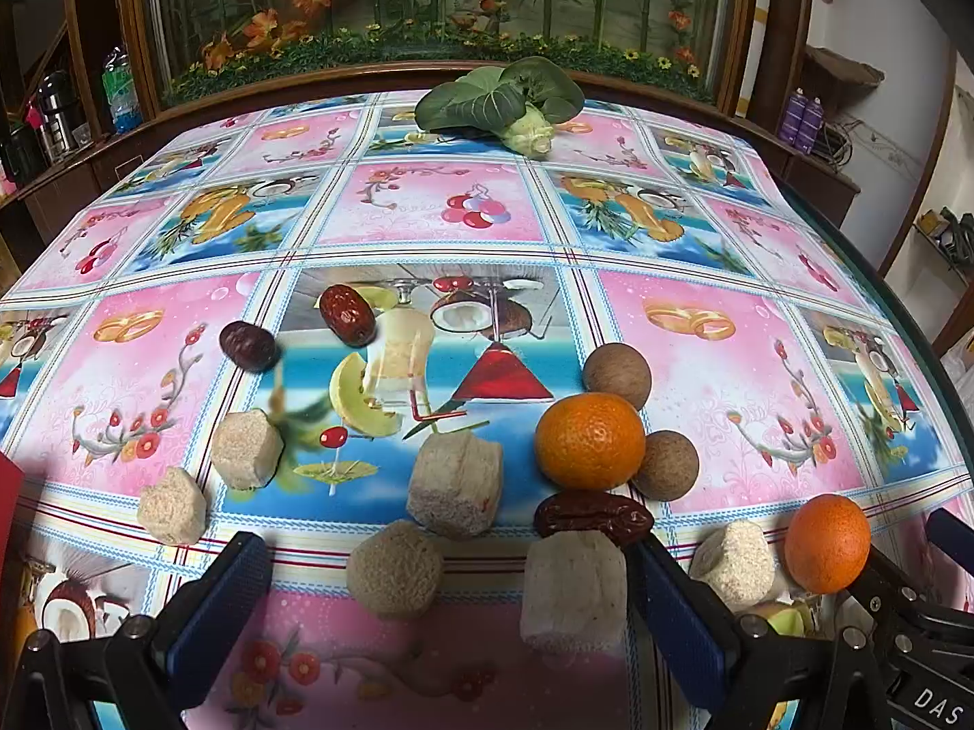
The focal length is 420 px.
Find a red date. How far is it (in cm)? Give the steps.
Location: (350, 317)
Endpoints: (331, 329), (365, 301)
Span in the image = √((365 − 331)² + (329 − 301)²) = 44 px
True span ≈ 1.7 cm
Depth = focal length × true span ÷ span in the image = 420 × 1.7 ÷ 44 = 16.2 cm
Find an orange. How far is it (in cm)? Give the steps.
Location: (588, 437)
Endpoints: (589, 392), (589, 489)
Span in the image = 489 − 392 = 97 px
True span ≈ 2.6 cm
Depth = focal length × true span ÷ span in the image = 420 × 2.6 ÷ 97 = 11.3 cm
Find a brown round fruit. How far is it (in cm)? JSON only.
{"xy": [615, 367], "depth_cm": 12.8}
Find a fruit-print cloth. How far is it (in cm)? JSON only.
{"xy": [653, 232], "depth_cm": 22.5}
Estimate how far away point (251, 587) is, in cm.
9.4
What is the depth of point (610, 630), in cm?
8.1
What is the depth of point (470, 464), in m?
0.104
